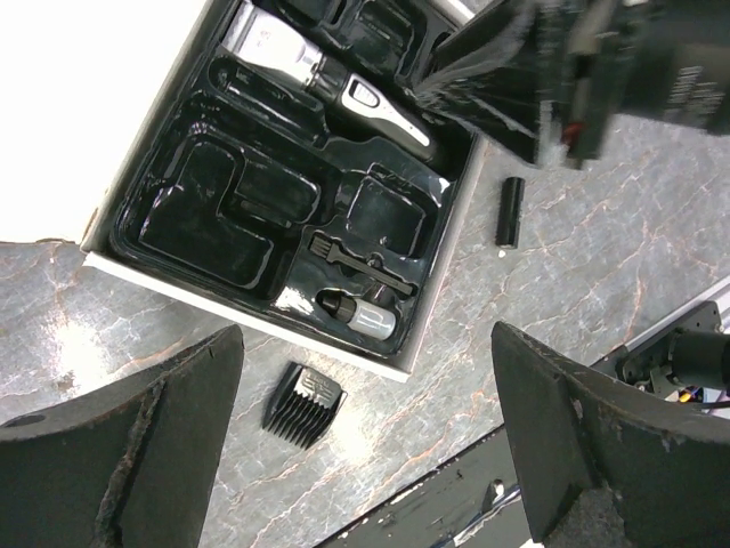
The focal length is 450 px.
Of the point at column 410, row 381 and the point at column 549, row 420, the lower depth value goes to the point at column 549, row 420.
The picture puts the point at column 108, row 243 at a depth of 23.4 cm.
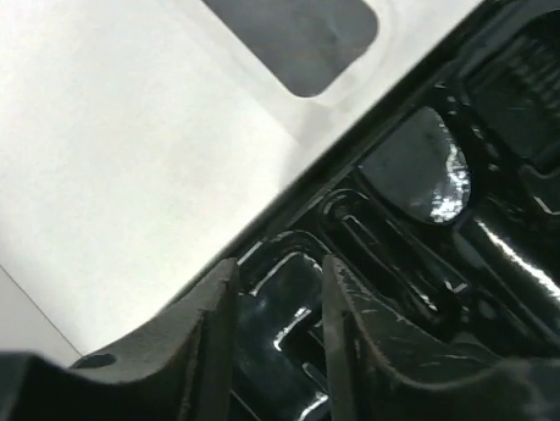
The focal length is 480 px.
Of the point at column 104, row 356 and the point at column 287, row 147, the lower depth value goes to the point at column 104, row 356.
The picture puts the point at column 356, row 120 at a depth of 19.7 cm.
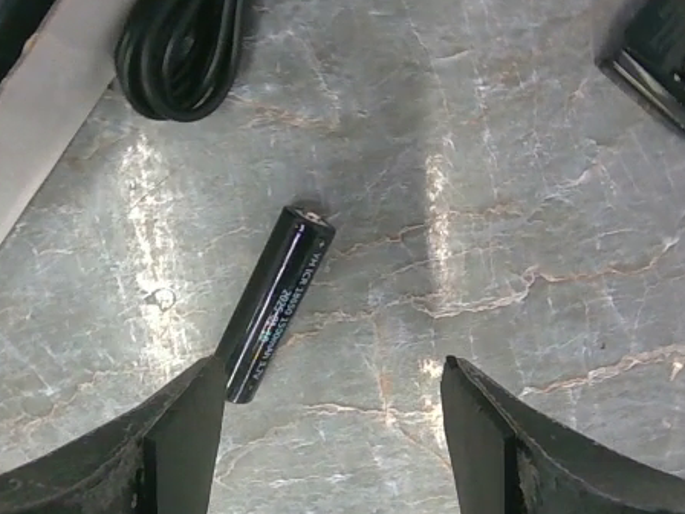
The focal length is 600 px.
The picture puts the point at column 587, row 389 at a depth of 21.1 cm.
